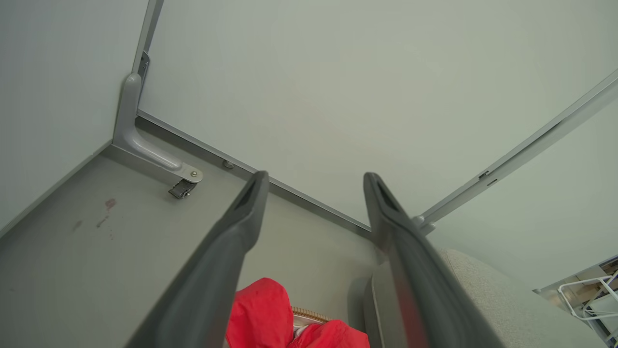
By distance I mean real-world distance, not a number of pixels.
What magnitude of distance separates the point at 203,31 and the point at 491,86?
27.27 inches

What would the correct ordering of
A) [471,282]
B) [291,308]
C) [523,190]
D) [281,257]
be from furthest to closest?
[523,190]
[281,257]
[471,282]
[291,308]

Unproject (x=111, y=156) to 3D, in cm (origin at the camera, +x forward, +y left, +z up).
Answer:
(57.0, 49.0, 2.4)

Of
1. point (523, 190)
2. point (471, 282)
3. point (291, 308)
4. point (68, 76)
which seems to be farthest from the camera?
point (523, 190)

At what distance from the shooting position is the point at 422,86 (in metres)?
0.575

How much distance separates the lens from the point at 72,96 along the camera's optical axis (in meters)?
0.324

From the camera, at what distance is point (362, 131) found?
65.3cm

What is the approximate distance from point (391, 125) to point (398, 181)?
0.683ft

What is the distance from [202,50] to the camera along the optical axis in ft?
1.723

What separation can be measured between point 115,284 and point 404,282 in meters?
0.552

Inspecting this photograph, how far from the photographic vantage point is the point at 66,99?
31.5 cm

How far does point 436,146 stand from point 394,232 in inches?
27.52

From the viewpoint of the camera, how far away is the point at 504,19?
47.7 centimetres

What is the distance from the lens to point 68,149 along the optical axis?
37.9 cm

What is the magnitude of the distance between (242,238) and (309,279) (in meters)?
0.668

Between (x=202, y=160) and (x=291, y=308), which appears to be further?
(x=202, y=160)

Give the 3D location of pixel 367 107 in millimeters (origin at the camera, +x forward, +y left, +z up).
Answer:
(609, -151, 153)

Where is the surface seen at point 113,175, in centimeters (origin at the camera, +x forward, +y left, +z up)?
(54.6, 46.4, -2.2)

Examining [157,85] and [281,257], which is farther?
[281,257]

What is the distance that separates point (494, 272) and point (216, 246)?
775 millimetres

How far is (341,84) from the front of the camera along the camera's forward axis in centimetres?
57.3

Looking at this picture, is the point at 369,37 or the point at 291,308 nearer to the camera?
the point at 291,308

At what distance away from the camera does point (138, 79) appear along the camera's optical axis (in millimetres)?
445
